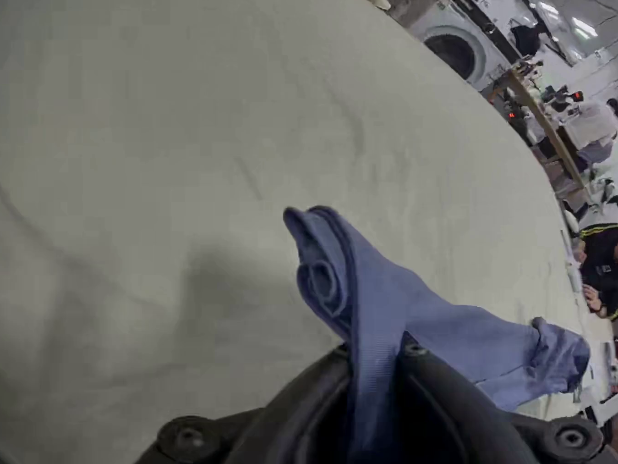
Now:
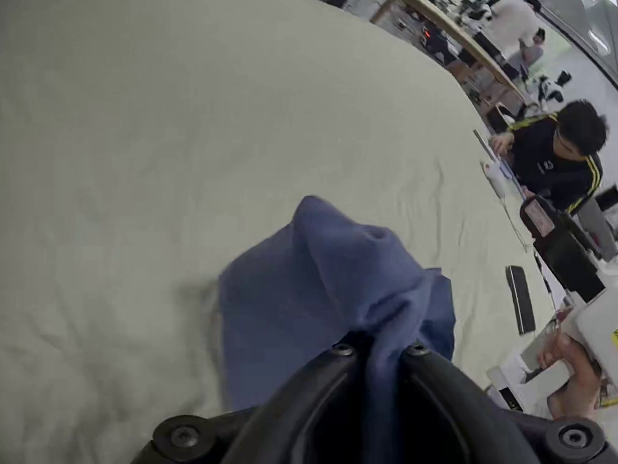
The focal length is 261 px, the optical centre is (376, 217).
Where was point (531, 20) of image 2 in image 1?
[611, 124]
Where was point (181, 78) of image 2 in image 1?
[426, 142]
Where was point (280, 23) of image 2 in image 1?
[458, 105]
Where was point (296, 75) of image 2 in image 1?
[481, 165]
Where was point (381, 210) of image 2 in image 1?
[527, 289]
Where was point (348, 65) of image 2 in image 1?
[500, 160]
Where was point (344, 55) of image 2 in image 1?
[496, 149]
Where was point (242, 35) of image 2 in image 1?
[444, 112]
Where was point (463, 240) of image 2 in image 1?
[557, 322]
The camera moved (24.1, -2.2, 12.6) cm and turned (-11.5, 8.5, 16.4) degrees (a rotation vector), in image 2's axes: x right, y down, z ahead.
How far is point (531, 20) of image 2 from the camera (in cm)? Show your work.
In image 1: (611, 124)
Lens distortion: too large to triangulate
Depth ≈ 198.4 cm
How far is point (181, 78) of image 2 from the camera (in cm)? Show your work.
In image 1: (426, 142)
Lens distortion: too large to triangulate
Depth ≈ 25.9 cm
